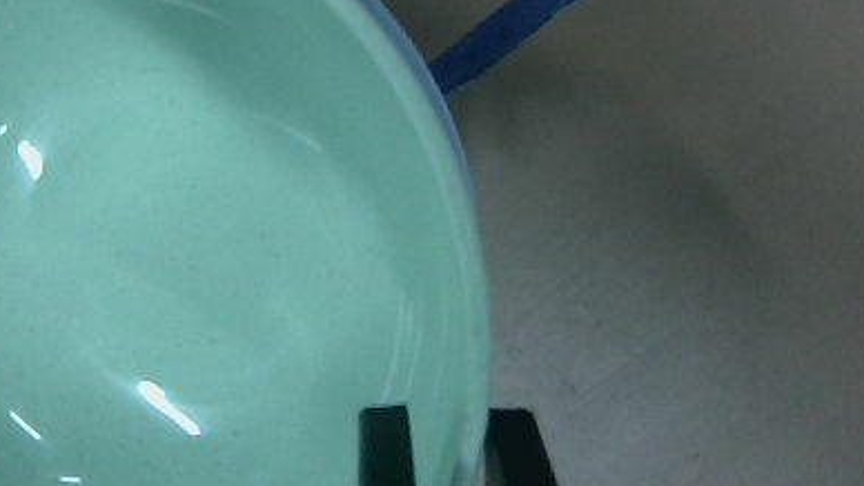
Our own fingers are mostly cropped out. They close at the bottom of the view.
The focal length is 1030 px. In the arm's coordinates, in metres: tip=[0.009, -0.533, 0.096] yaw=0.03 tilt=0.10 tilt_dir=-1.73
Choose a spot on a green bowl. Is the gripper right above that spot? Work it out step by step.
Green bowl: at (61, 206)
Where the gripper would land: (446, 475)
Error right in the picture ≈ -0.084 m
Error up in the picture ≈ 0.019 m
Picture right, in the arm's axes = (cos(yaw), sin(yaw)) = (cos(0.03), sin(0.03)) = (1.000, 0.030)
Picture up, in the arm's axes = (-sin(yaw), cos(yaw)) = (-0.030, 1.000)
Move = error right · picture right + error up · picture up = -0.084 · (1.000, 0.030) + 0.019 · (-0.030, 1.000) = (-0.085, 0.016) m
New position = tip + move = (0.009, -0.533) + (-0.085, 0.016) = (-0.076, -0.517) m
Length of the move = √((-0.085)² + 0.016²) = 0.086 m
Lined up (within 0.02 m)? 0.086 ≥ 0.02, so no
